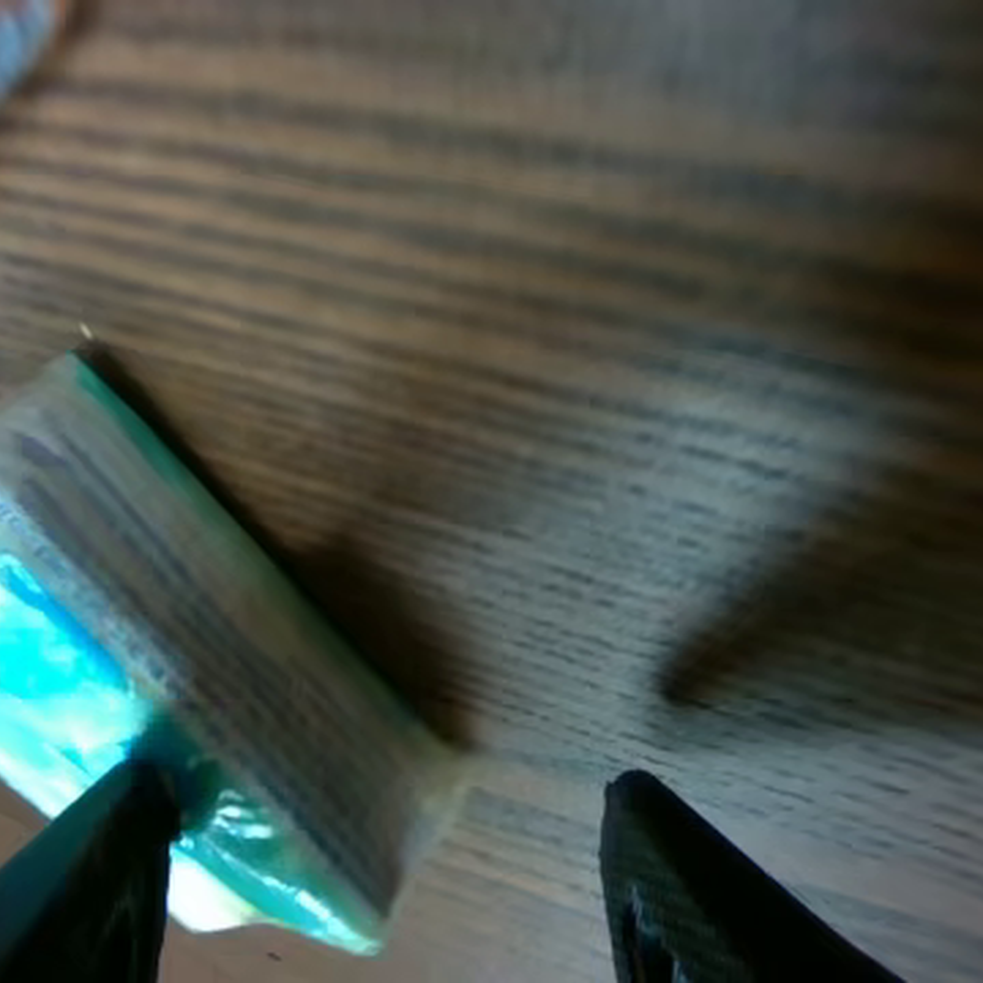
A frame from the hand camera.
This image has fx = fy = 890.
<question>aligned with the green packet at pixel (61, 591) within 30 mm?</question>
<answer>no</answer>
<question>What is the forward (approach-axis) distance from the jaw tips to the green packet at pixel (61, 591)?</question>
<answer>Close to 0.6 cm.</answer>
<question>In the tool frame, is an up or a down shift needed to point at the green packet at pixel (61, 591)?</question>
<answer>Go up.</answer>
